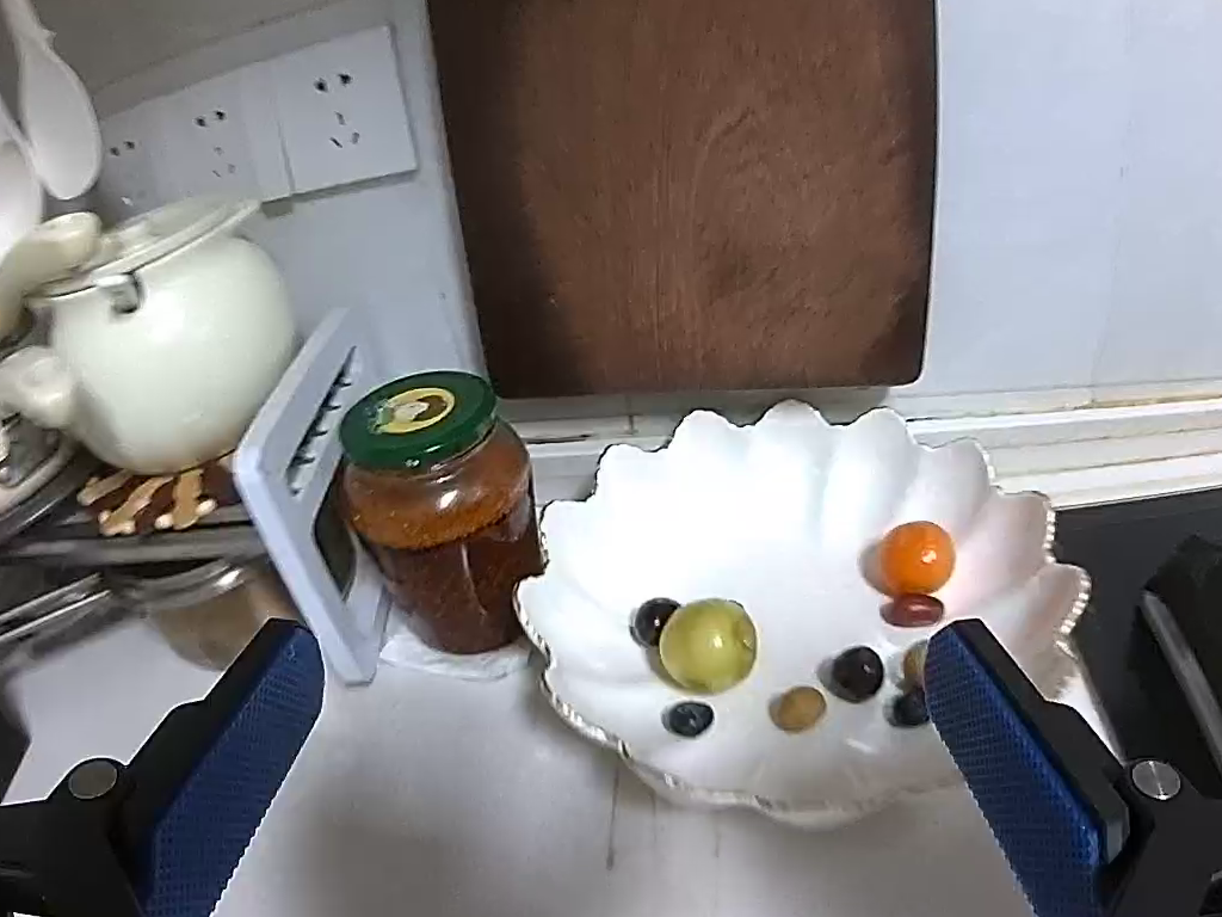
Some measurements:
Question: In a horizontally flipped copy of this photo, which side would the jar be on compared with the green fruit @ column 707, row 646, left or right?
Answer: Right.

Question: A hand sweeping in sideways from the right side of the frame would come level with which one first, the jar or the green fruit @ column 707, row 646?
Answer: The green fruit.

